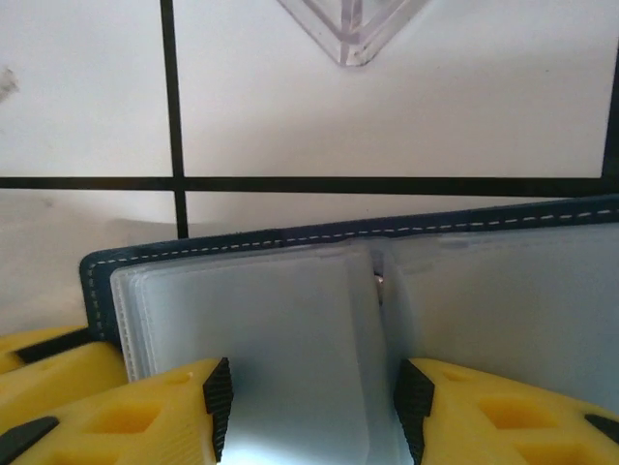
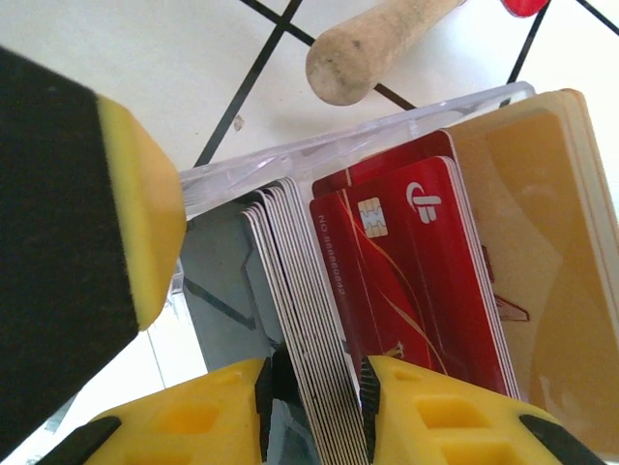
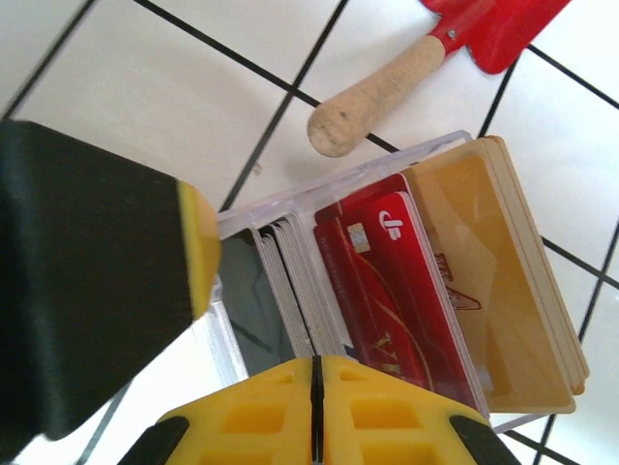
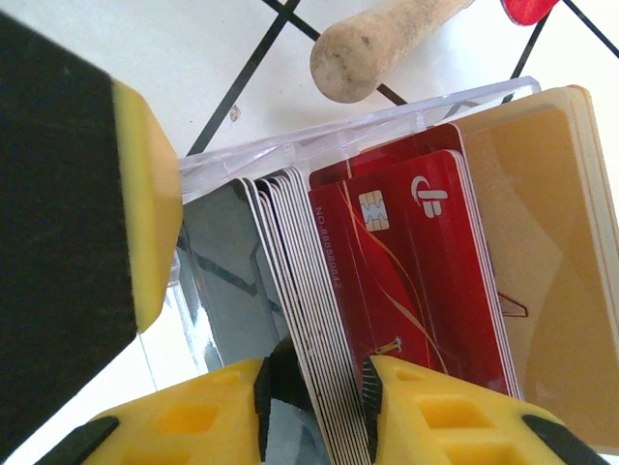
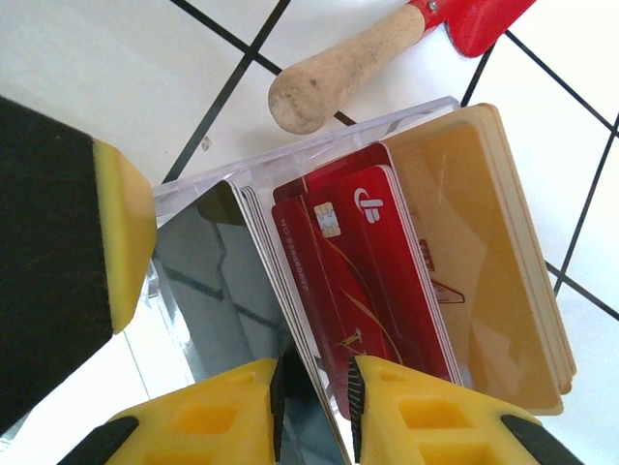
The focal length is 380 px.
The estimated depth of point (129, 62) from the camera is 5.7 inches.
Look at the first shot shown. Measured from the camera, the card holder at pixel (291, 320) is 3.5 inches away.
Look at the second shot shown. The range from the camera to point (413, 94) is 6.3 inches.
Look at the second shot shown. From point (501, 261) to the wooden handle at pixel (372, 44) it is 2.8 inches.
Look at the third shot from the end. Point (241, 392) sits 2.8 inches from the camera.
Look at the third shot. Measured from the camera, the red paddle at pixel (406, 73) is 6.7 inches away.
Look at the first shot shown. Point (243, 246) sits 3.8 inches from the camera.
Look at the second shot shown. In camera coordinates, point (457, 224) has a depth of 3.5 inches.
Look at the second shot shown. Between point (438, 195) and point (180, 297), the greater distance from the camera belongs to point (180, 297).
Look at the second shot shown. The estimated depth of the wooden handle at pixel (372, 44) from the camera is 4.3 inches.
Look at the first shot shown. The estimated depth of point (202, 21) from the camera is 3.7 inches.
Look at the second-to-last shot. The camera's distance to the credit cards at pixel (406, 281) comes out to 3.9 inches.
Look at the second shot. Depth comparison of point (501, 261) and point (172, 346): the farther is point (172, 346).
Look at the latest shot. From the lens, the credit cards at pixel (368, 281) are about 4.4 inches away.
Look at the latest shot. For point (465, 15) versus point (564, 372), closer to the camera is point (564, 372).
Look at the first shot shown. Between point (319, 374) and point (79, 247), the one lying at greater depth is point (79, 247).
